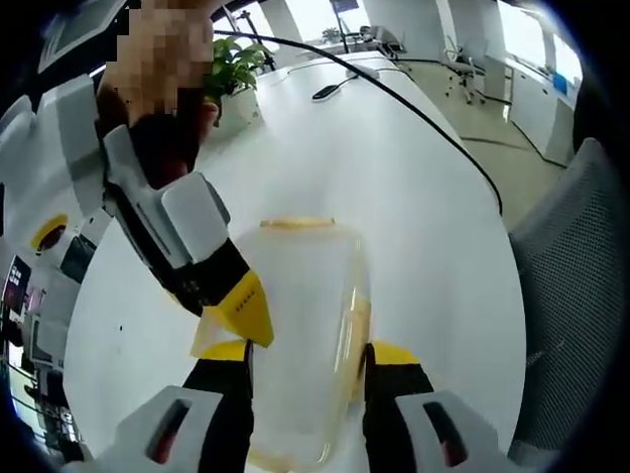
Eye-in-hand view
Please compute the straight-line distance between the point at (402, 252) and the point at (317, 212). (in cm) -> 11.6 centimeters
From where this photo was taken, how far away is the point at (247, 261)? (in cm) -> 25.3 centimeters
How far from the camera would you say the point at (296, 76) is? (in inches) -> 34.2 inches
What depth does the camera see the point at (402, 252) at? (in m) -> 0.205 meters
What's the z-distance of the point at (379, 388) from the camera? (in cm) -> 6.2 centimeters
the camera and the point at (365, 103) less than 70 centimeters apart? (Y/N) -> Y
